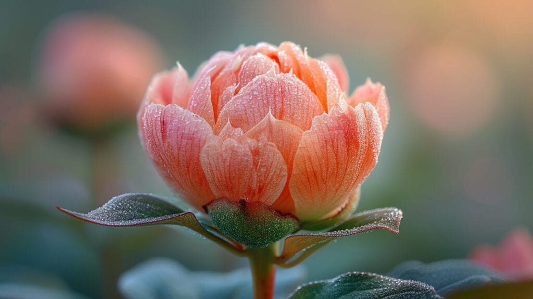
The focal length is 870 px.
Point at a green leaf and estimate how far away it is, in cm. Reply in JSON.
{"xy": [150, 215], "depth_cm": 26.9}
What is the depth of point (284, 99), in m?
0.26
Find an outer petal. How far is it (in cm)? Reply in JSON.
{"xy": [334, 159], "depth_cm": 25.8}
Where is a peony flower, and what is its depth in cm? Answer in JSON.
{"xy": [265, 129], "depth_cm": 25.3}
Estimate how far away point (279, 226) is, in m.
0.26
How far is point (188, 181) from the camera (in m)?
0.27
